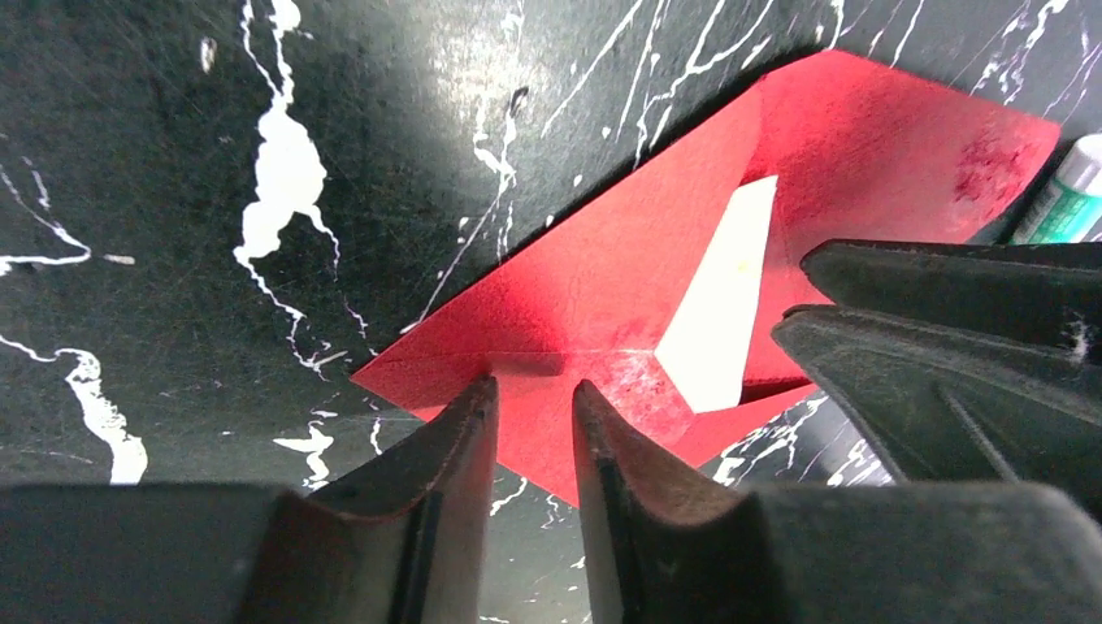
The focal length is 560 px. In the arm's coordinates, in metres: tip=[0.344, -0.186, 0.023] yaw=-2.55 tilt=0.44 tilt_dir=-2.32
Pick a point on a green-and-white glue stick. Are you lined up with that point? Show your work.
Green-and-white glue stick: at (1062, 220)
Going straight down, the gripper lands at: (527, 376)
Gap right in the picture: about 0.216 m
Gap up in the picture: about -0.003 m
Picture right, in the arm's axes = (cos(yaw), sin(yaw)) = (cos(-2.55), sin(-2.55)) = (-0.830, -0.558)
Picture up, in the arm's axes = (-sin(yaw), cos(yaw)) = (0.558, -0.830)
Move = gap right * picture right + gap up * picture up = 0.216 * (-0.830, -0.558) + (-0.003) * (0.558, -0.830) = (-0.181, -0.118) m
Goal = tip + move = (0.344, -0.186) + (-0.181, -0.118) = (0.163, -0.304) m
Distance to move = sqrt((-0.181)^2 + (-0.118)^2) = 0.216 m
Lined up (within 0.02 m)? 0.216 >= 0.02, so no
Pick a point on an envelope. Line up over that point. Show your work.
Envelope: at (637, 304)
Going straight down, the gripper lands at: (527, 376)
Gap right in the picture: about 0.031 m
Gap up in the picture: about 0.016 m
Picture right, in the arm's axes = (cos(yaw), sin(yaw)) = (cos(-2.55), sin(-2.55)) = (-0.830, -0.558)
Picture up, in the arm's axes = (-sin(yaw), cos(yaw)) = (0.558, -0.830)
Move = gap right * picture right + gap up * picture up = 0.031 * (-0.830, -0.558) + 0.016 * (0.558, -0.830) = (-0.017, -0.031) m
Goal = tip + move = (0.344, -0.186) + (-0.017, -0.031) = (0.327, -0.217) m
Distance to move = sqrt((-0.017)^2 + (-0.031)^2) = 0.035 m
Lined up already (within 0.02 m)? 0.035 >= 0.02, so no
